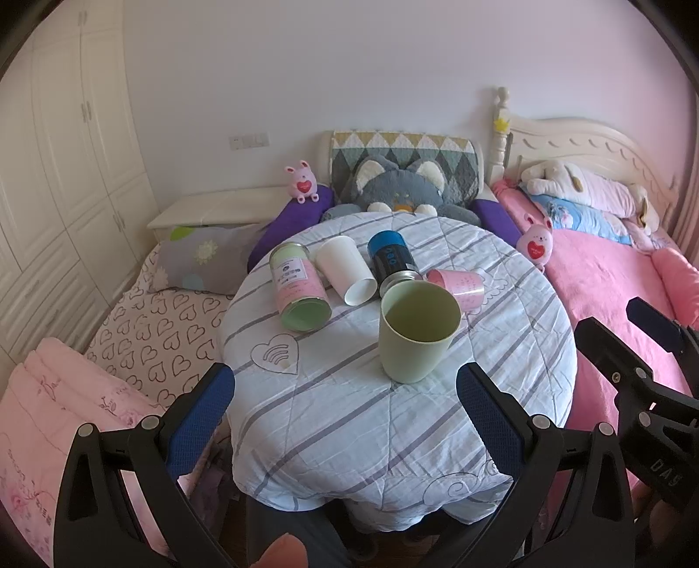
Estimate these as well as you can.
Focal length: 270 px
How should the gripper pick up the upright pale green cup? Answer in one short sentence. Close the jaws gently around its sides and lift it straight up without knocking the items behind it.
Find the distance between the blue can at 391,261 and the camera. 36.7 cm
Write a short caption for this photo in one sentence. A gripper reaches toward cups and containers on a round table covered with a striped quilted cloth in a bedroom.
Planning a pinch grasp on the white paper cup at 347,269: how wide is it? 5.8 cm
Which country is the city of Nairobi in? Kenya
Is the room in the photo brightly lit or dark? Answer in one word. Bright
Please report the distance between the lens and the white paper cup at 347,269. 36.5 cm
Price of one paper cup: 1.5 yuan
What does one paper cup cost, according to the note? 1.5 yuan
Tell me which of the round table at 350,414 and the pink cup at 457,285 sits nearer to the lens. The round table
